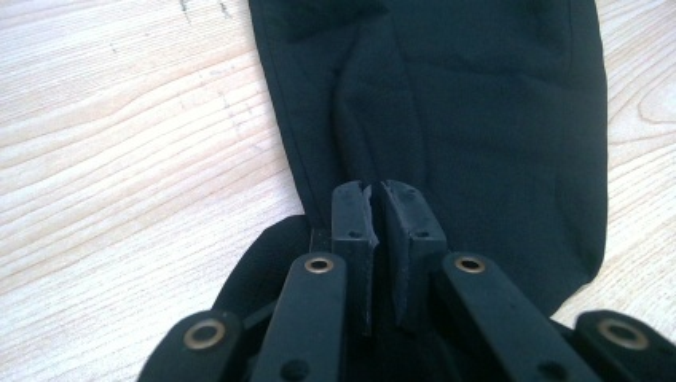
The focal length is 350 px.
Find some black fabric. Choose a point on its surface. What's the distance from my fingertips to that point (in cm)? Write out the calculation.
Where the fingertips would meet: at (367, 214), depth ~ 11.4 cm
Black fabric: at (437, 93), depth ~ 16.7 cm
Forward = object depth - fingertip depth = 16.7 - 11.4 = 5.3 cm
Right of the fingertips ~ 3.8 cm
Down from the fingertips ~ -5.5 cm
Straight-line distance = sqrt(forward**2 + right**2 + down**2) = sqrt(5.3**2 + 3.8**2 + (-5.5)**2) = 8.5 cm
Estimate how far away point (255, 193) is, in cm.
14.3
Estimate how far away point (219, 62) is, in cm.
17.8
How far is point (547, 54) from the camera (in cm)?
17.7
